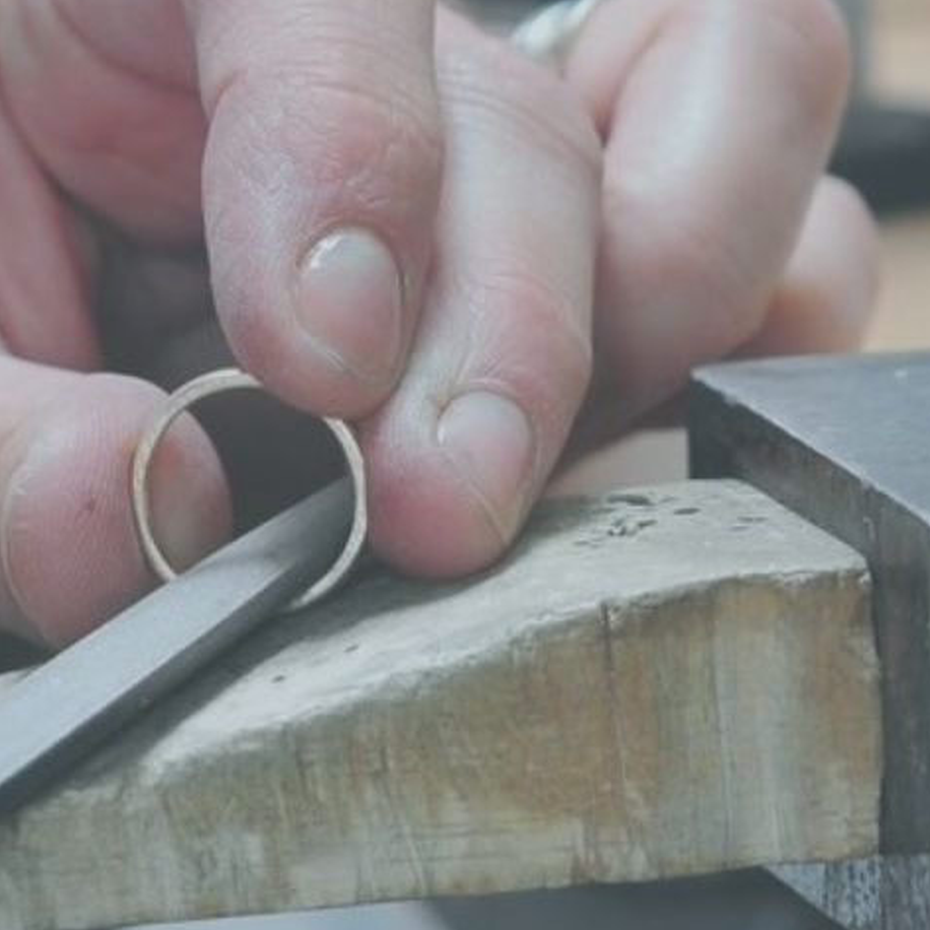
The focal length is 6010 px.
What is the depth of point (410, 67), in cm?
52.2
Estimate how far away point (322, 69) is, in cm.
51.7
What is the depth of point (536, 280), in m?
0.517
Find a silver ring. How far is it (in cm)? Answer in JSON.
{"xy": [196, 398], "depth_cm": 50.8}
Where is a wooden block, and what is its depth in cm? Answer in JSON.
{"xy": [349, 747], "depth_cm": 45.3}
